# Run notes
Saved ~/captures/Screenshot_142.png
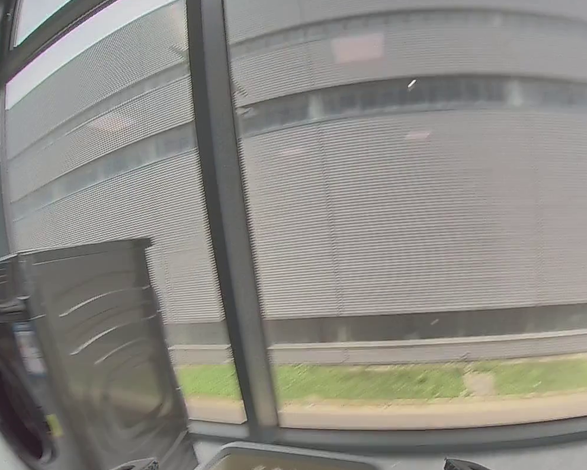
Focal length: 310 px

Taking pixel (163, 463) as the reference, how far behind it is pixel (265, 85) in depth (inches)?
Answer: Approximately 13.0in
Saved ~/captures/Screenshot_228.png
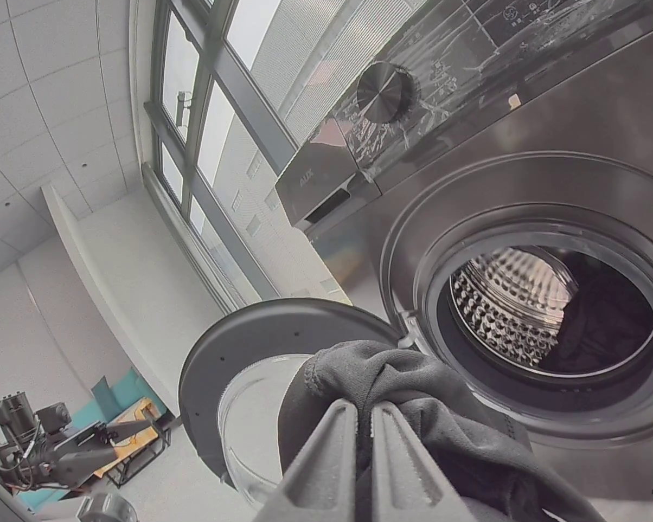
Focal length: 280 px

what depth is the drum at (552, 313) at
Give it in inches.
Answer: Approximately 18.9in
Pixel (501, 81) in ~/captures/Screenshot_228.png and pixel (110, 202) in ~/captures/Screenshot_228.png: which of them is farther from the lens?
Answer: Pixel (110, 202) in ~/captures/Screenshot_228.png
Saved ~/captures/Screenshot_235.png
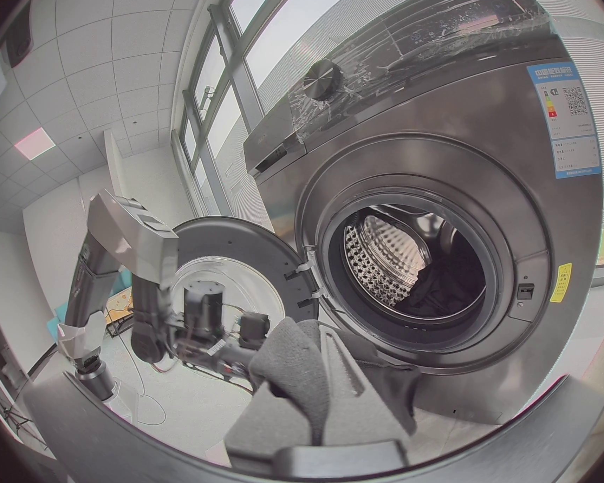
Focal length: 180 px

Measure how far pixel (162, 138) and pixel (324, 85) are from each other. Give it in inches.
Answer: Approximately 175.1in
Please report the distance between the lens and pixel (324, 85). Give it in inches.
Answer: Approximately 7.7in
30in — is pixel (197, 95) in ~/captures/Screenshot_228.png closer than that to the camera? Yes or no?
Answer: No
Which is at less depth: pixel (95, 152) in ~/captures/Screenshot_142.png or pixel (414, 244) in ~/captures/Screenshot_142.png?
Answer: Pixel (414, 244) in ~/captures/Screenshot_142.png
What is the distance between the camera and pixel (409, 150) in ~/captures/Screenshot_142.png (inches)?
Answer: Approximately 35.4in
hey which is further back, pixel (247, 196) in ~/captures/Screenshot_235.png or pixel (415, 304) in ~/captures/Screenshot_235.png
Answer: Pixel (247, 196) in ~/captures/Screenshot_235.png
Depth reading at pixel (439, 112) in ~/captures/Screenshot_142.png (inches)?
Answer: Approximately 34.4in
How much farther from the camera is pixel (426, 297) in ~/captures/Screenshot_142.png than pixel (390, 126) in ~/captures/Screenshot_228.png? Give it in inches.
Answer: 25.3in
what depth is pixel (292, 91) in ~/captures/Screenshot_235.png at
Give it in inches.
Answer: Approximately 9.9in
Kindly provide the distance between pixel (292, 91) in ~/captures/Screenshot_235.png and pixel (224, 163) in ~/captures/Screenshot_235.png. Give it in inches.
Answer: Approximately 88.4in
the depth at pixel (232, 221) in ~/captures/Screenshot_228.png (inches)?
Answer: Approximately 104.3in
